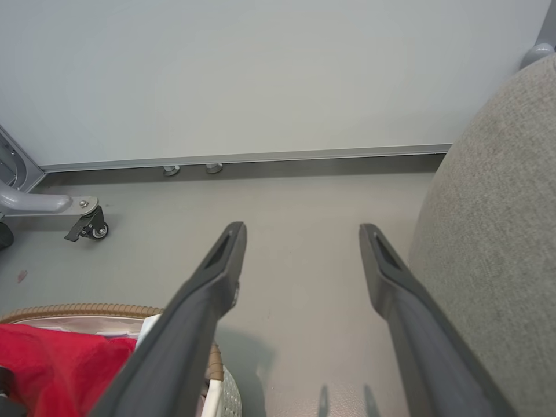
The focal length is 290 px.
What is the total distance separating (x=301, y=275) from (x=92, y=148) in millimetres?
497

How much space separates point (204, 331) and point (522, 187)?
0.499ft

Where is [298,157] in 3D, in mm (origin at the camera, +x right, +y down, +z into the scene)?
(40, -96, 536)

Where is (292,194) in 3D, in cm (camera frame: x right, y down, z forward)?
(3.0, -2.7, 56.2)

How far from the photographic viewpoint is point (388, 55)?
0.39 m

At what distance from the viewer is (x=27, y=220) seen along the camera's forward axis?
658mm

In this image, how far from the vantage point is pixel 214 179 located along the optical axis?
64.1 centimetres

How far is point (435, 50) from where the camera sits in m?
0.37

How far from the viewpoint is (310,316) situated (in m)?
0.40

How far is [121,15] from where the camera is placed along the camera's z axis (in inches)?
15.53

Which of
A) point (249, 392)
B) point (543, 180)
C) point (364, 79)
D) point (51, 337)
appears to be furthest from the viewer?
point (364, 79)

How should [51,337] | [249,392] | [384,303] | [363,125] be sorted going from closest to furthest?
[384,303]
[51,337]
[249,392]
[363,125]

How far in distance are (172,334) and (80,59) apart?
0.55 m

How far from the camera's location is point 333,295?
409mm

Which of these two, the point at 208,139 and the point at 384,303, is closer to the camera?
the point at 384,303

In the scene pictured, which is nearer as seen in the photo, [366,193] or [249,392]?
[249,392]

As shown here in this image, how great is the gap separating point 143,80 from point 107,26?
0.08 meters

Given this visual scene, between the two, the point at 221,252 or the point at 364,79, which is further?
the point at 364,79

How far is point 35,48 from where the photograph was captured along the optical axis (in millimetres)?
446

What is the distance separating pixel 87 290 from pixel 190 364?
0.54m

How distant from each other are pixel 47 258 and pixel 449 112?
0.78m

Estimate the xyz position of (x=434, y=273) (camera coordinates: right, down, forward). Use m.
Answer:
(0.118, 0.050, 0.208)

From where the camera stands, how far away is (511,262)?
0.402 feet
